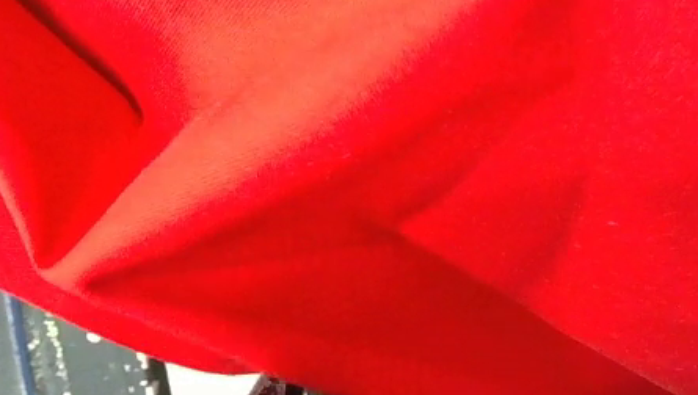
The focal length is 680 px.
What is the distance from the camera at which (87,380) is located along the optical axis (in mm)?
263

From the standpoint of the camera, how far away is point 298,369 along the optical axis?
4.47 inches

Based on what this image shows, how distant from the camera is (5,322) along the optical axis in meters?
0.281

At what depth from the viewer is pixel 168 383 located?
24.9cm

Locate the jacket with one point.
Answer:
(607, 118)

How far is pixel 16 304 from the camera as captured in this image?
28.1 centimetres
